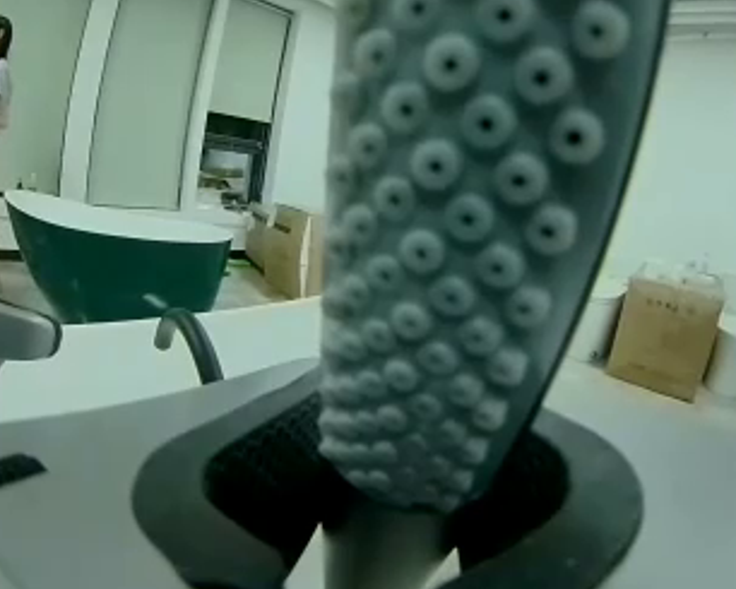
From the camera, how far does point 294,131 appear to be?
3.358 meters

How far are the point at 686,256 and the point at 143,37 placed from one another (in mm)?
4725

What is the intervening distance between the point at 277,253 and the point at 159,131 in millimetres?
1510

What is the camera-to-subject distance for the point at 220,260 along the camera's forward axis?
2.117m

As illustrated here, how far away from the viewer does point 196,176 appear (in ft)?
9.663

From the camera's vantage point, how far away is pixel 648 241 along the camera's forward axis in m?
2.421

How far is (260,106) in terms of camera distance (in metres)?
3.213

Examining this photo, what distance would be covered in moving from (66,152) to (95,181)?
351 mm

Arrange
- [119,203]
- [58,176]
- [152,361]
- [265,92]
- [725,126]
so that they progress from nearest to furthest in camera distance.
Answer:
1. [152,361]
2. [725,126]
3. [58,176]
4. [119,203]
5. [265,92]

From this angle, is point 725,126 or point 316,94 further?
point 316,94

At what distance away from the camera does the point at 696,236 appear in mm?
2147

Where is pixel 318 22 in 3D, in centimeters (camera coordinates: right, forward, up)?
(-56.6, 300.0, 273.1)

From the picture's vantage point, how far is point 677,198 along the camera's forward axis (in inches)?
86.06

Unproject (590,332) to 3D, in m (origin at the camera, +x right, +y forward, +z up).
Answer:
(1.435, 2.217, -0.322)

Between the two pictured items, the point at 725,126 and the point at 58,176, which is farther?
the point at 58,176

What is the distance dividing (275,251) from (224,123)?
1.447m

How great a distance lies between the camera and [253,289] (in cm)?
290.4

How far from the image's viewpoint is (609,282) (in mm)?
2384

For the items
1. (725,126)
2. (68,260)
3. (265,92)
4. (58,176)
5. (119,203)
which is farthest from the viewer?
(265,92)

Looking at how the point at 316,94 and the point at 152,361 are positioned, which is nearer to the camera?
the point at 152,361

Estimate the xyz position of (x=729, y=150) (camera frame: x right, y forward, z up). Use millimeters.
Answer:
(2669, 1797, 838)

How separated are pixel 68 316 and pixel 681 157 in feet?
13.451

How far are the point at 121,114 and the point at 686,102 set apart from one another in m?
4.587
